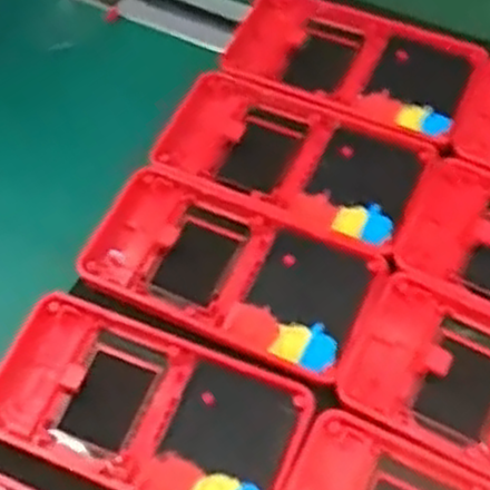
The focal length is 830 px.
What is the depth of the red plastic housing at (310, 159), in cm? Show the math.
Edge pixels: (175, 110), (409, 200)
Actual size ≈ 11.6 cm
Apparent size = sqrt((409 - 175)^2 + (200 - 110)^2) = 251 px
Distance from the camera = focal length * actual size / apparent size = 830 * 11.6 / 251 = 38.4 cm
